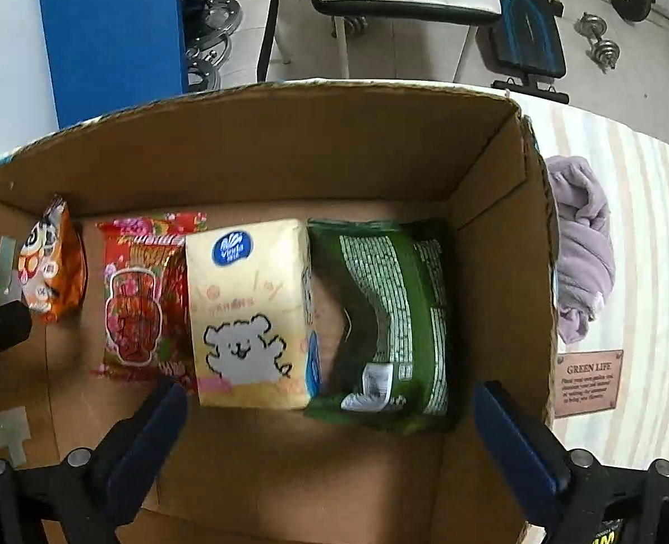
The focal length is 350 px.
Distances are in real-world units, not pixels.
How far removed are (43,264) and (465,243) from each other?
0.832 ft

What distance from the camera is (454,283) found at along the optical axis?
0.570ft

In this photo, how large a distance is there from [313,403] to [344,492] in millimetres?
87

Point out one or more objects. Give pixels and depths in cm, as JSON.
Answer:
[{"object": "yellow tissue pack", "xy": [247, 313], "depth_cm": 15.0}, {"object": "green packet", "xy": [387, 324], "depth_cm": 14.4}, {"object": "orange snack bag", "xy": [50, 263], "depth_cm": 16.4}, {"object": "small pink card", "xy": [589, 380], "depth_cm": 18.7}, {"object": "crumpled lilac cloth", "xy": [584, 246], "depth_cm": 16.2}, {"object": "red floral snack packet", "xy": [140, 296], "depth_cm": 17.0}]

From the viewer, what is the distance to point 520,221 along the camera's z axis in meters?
0.110

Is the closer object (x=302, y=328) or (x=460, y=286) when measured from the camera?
(x=302, y=328)

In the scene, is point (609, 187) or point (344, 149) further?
point (609, 187)

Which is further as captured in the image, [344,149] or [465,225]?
[465,225]

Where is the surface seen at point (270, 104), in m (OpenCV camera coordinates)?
(-0.022, -0.058, 0.108)

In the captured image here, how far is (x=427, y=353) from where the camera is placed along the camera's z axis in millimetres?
138

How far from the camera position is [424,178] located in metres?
0.164

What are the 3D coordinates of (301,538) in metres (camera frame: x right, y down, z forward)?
(-0.022, 0.180, 0.181)

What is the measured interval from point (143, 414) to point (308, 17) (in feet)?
4.074

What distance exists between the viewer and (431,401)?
139mm

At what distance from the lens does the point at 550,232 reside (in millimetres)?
91

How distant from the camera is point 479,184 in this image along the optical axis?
142 millimetres

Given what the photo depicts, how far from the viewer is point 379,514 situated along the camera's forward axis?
0.181 m

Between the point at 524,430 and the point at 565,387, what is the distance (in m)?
0.162
